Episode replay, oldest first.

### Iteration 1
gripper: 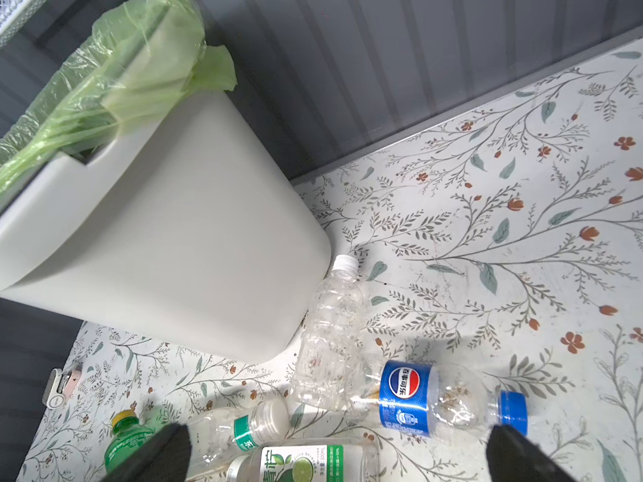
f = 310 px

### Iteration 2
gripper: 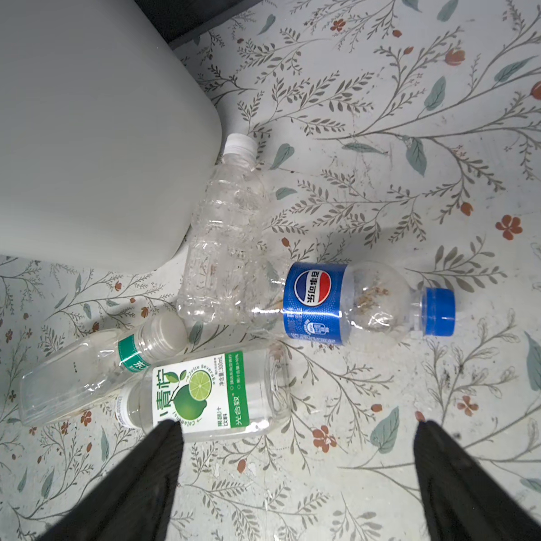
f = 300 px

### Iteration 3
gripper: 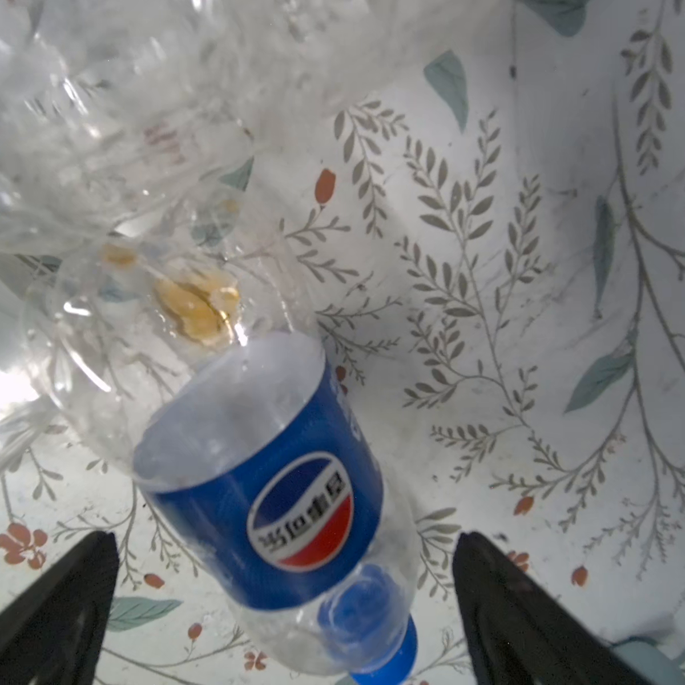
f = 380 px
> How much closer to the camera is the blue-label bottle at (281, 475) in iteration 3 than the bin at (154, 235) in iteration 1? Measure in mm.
151 mm.
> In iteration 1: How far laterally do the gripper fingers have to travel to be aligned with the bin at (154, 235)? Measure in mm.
Left by 136 mm.
